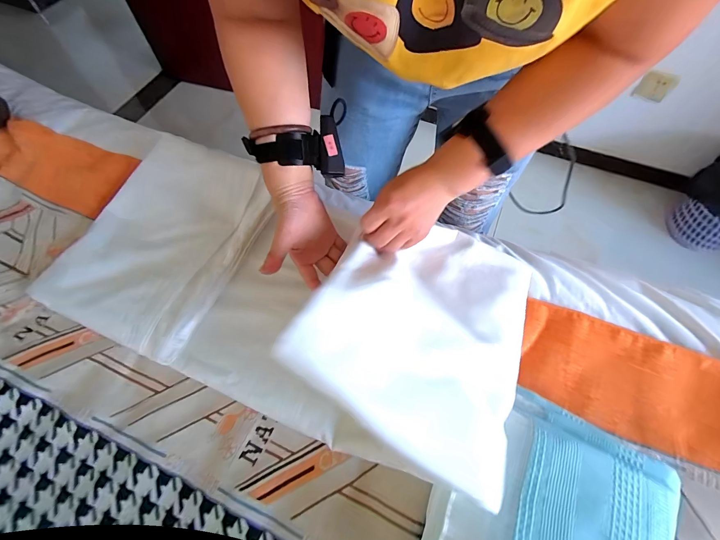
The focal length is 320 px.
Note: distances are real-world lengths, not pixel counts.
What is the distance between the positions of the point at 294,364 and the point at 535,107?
319 millimetres

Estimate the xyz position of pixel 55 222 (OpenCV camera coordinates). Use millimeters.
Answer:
(-472, -74, 501)

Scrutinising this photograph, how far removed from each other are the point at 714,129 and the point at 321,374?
1576 mm

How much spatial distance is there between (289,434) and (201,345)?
6.14 inches

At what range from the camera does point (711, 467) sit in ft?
1.13

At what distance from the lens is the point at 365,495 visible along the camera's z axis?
1.124 ft

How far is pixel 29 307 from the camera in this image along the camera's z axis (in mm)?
452

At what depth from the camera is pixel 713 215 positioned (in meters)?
1.03

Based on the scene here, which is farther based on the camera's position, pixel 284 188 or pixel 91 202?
pixel 91 202

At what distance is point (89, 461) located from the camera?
0.36m

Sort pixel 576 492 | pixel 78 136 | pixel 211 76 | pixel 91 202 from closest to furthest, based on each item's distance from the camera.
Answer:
pixel 576 492
pixel 91 202
pixel 78 136
pixel 211 76

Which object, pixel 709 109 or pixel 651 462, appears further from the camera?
pixel 709 109

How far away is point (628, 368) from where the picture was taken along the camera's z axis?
1.300 feet

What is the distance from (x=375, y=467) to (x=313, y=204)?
0.31 m

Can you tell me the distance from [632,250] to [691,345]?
98.8 centimetres

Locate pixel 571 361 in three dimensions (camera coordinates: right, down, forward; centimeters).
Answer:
(26.1, 11.3, 40.0)

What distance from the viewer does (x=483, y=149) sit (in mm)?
337

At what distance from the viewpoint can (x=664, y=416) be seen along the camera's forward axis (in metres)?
0.37

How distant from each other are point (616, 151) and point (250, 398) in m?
1.53

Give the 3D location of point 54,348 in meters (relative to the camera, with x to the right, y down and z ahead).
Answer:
(-0.393, 0.100, 0.416)

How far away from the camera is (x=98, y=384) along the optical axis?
1.326 feet

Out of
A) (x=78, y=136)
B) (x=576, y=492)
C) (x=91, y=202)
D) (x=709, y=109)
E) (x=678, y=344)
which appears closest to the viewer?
(x=576, y=492)

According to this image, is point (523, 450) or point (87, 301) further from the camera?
point (87, 301)
